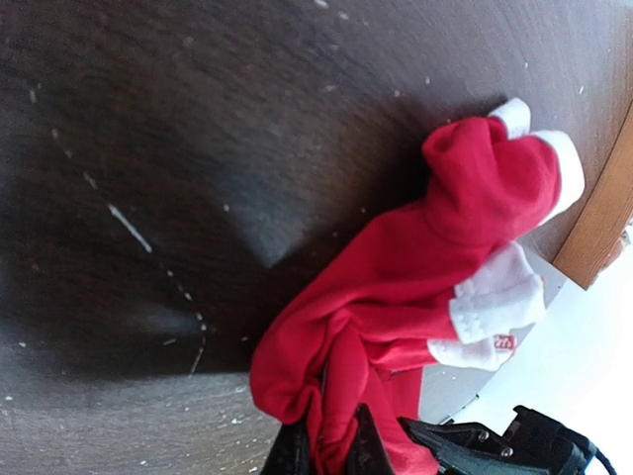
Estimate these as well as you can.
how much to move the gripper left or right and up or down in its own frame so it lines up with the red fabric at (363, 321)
Right 9 millimeters, then up 34 millimeters.

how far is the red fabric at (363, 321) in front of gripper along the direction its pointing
6 millimeters.

